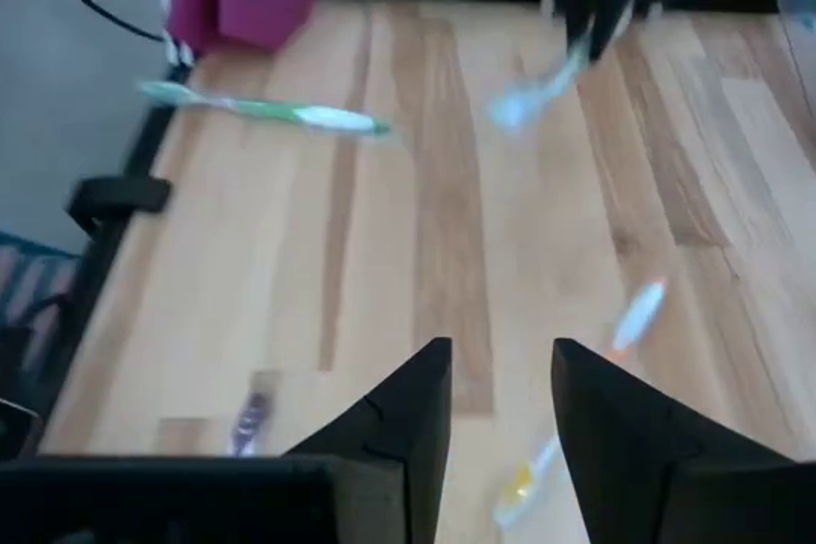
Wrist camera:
To center the green-bristled toothbrush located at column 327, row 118 on the gripper's axis, what sideways and vertical motion is required?
A) 10.9 centimetres to the right; 3.5 centimetres up B) 10.9 centimetres to the left; 3.5 centimetres down C) 10.9 centimetres to the right; 3.5 centimetres down D) 10.9 centimetres to the left; 3.5 centimetres up
D
What's the approach-axis offset to the magenta cloth located at column 209, row 23 from the fingertips?
A) 18.9 centimetres B) 33.8 centimetres C) 5.9 centimetres D) 10.6 centimetres
B
How far is the green-bristled toothbrush beyond where the jaws currently end, along the gripper axis?
A) 29.3 centimetres B) 12.0 centimetres C) 18.7 centimetres
A
I'm aiming for the magenta cloth located at column 209, row 23: left or right from here?
A) left B) right
A
In the gripper's frame of reference, is the magenta cloth located at column 209, row 23 up or down from the jaws' axis, and how much?
A) 10.6 centimetres down B) 10.6 centimetres up
B
